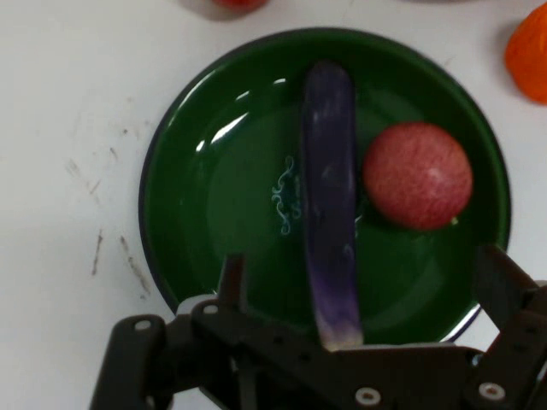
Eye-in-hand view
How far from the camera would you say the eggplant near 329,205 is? 302 mm
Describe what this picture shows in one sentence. A black gripper is open over a green plate holding a long purple eggplant and a round reddish fruit, on a white surface with other items partly visible at the edges.
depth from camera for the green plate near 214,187 351 mm
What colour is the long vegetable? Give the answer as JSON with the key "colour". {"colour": "purple"}
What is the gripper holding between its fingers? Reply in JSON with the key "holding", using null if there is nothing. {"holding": null}
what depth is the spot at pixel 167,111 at 341 mm
